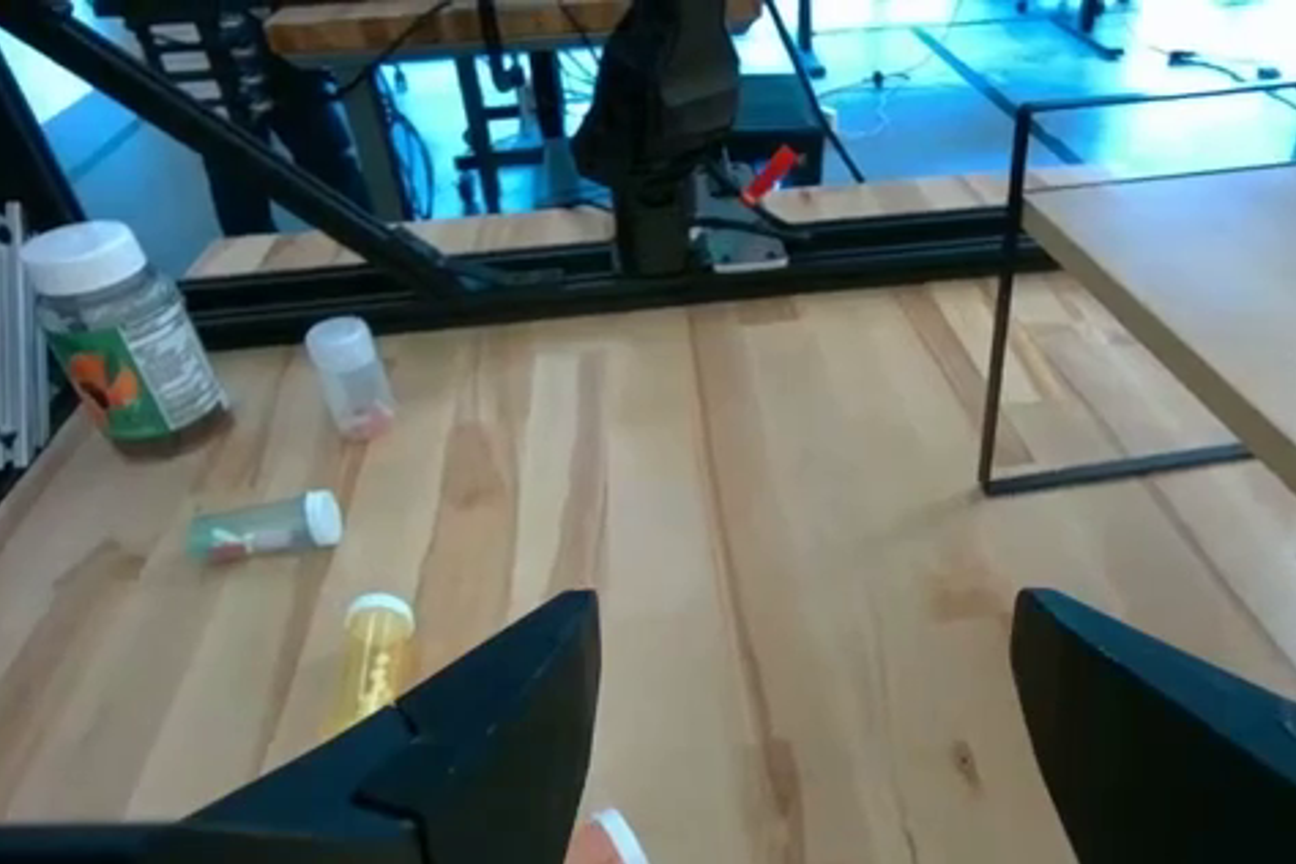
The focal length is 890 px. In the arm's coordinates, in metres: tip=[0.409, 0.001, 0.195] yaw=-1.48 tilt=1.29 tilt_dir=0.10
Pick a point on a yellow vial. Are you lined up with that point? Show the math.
Yellow vial: at (381, 616)
Spot straight below the gripper: below the image
Offset right in the image ≈ -0.165 m
Offset up in the image ≈ 0.177 m
Image right, in the arm's axes = (cos(yaw), sin(yaw)) = (cos(-1.48), sin(-1.48)) = (0.091, -0.996)
Image up, in the arm's axes = (-sin(yaw), cos(yaw)) = (0.996, 0.091)
Move = offset right * image right + offset up * image up = -0.165 * (0.091, -0.996) + 0.177 * (0.996, 0.091) = (0.161, 0.180) m
New position = tip + move = (0.409, 0.001) + (0.161, 0.180) = (0.570, 0.181) m
Length of the move = sqrt(0.161^2 + 0.180^2) = 0.241 m
Lined up (within 0.02 m)? 0.241 >= 0.02, so no
